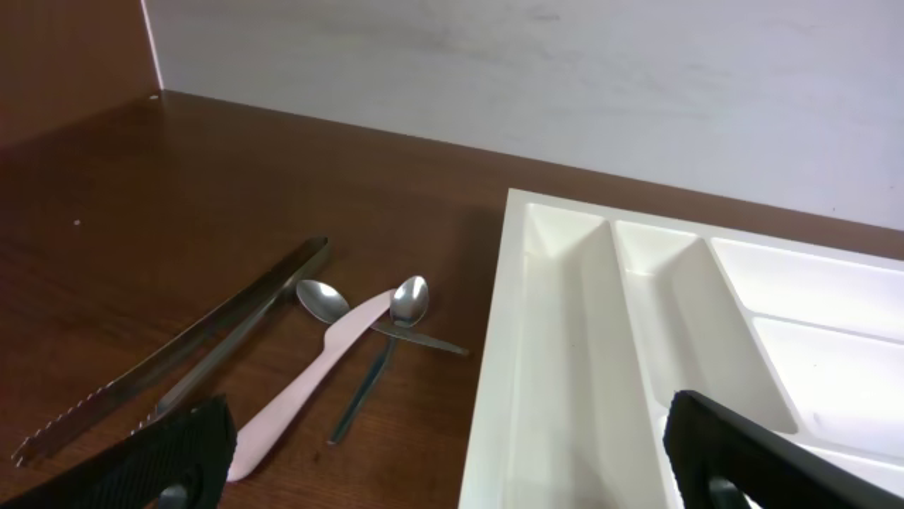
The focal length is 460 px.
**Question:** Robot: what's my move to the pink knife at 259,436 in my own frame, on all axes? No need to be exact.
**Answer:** Left: 0.11 m, down: 0.13 m, forward: 0.11 m.

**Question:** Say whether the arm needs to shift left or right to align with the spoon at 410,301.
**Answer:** Left.

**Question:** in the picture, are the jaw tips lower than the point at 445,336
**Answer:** Yes.

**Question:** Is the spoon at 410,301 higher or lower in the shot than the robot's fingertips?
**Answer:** Higher.

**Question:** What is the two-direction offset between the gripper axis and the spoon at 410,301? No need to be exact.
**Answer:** Left: 0.03 m, down: 0.10 m.

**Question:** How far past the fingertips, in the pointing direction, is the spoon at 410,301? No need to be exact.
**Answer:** ~0.21 m.

